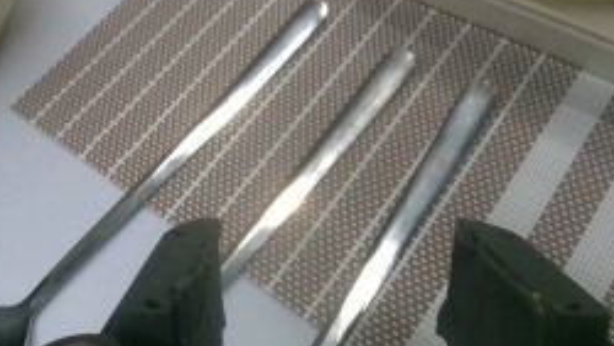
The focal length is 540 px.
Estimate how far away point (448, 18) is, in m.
0.176
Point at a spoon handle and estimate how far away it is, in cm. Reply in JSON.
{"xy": [300, 28], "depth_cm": 18.1}
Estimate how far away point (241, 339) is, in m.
0.140
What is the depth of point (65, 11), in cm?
20.1
